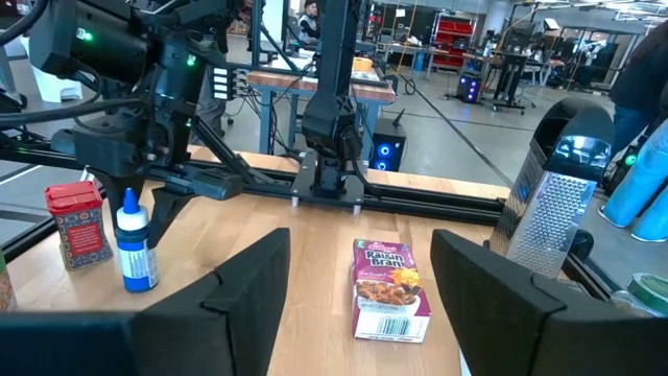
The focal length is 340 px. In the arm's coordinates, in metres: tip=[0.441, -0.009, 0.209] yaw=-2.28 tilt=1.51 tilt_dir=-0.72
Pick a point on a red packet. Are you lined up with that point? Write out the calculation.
Red packet: pixel (78, 225)
Where the gripper would land if it went straight down: below the picture
Gap right in the picture ≈ -0.275 m
Gap up in the picture ≈ 0.229 m
Picture right, in the arm's axes = (cos(yaw), sin(yaw)) = (cos(-2.28), sin(-2.28)) = (-0.651, -0.759)
Picture up, in the arm's axes = (-sin(yaw), cos(yaw)) = (0.759, -0.651)
Move = gap right × picture right + gap up × picture up = -0.275 × (-0.651, -0.759) + 0.229 × (0.759, -0.651) = (0.353, 0.060) m
Target = tip + move = (0.441, -0.009) + (0.353, 0.060) = (0.794, 0.051) m
Length of the move = √(0.353² + 0.060²) = 0.358 m
Lined up (within 0.02 m)? 0.358 ≥ 0.02, so no
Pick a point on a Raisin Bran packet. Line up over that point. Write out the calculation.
Raisin Bran packet: pixel (388, 287)
Where the gripper would land if it went straight down: below the picture
Gap right in the picture ≈ 0.069 m
Gap up in the picture ≈ 0.196 m
Picture right, in the arm's axes = (cos(yaw), sin(yaw)) = (cos(-2.28), sin(-2.28)) = (-0.651, -0.759)
Picture up, in the arm's axes = (-sin(yaw), cos(yaw)) = (0.759, -0.651)
Move = gap right × picture right + gap up × picture up = 0.069 × (-0.651, -0.759) + 0.196 × (0.759, -0.651) = (0.104, -0.180) m
Target = tip + move = (0.441, -0.009) + (0.104, -0.180) = (0.545, -0.189) m
Length of the move = √(0.104² + (-0.180)²) = 0.208 m
Lined up before moving (within 0.02 m)? 0.208 ≥ 0.02, so no
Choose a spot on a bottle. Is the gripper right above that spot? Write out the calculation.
Bottle: pixel (136, 251)
Where the gripper would land if it went straight down: below the picture
Gap right in the picture ≈ -0.198 m
Gap up in the picture ≈ 0.199 m
Picture right, in the arm's axes = (cos(yaw), sin(yaw)) = (cos(-2.28), sin(-2.28)) = (-0.651, -0.759)
Picture up, in the arm's axes = (-sin(yaw), cos(yaw)) = (0.759, -0.651)
Move = gap right × picture right + gap up × picture up = -0.198 × (-0.651, -0.759) + 0.199 × (0.759, -0.651) = (0.280, 0.021) m
Target = tip + move = (0.441, -0.009) + (0.280, 0.021) = (0.721, 0.012) m
Length of the move = √(0.280² + 0.021²) = 0.281 m
Lined up (within 0.02 m)? 0.281 ≥ 0.02, so no
